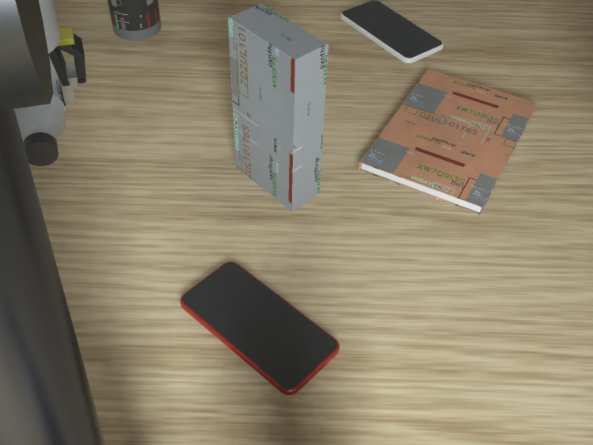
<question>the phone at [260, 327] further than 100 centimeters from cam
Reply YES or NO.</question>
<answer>NO.</answer>
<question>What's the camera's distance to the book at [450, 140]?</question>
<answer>83.1 centimeters.</answer>
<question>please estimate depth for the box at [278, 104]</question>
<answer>67.9 centimeters.</answer>
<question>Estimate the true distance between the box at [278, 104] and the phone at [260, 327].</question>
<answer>21.1 centimeters.</answer>
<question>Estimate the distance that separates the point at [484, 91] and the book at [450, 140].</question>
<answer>11.3 centimeters.</answer>
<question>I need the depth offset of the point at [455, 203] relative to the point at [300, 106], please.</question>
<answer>10.7 centimeters.</answer>
